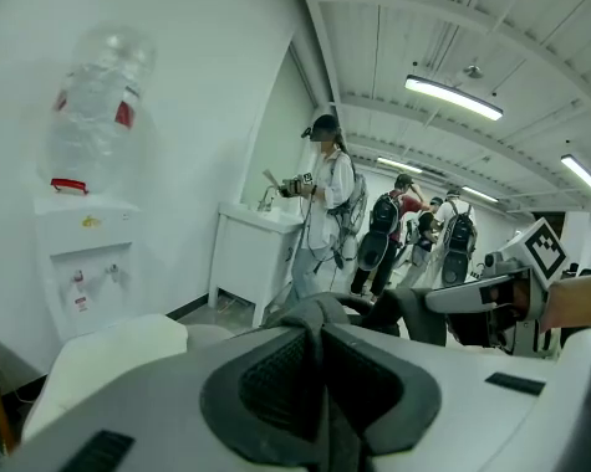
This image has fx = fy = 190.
the spot at pixel (x=488, y=239) range from camera - 3.37 m
viewer distance to the white cabinet seen at (x=249, y=261) - 1.31 m
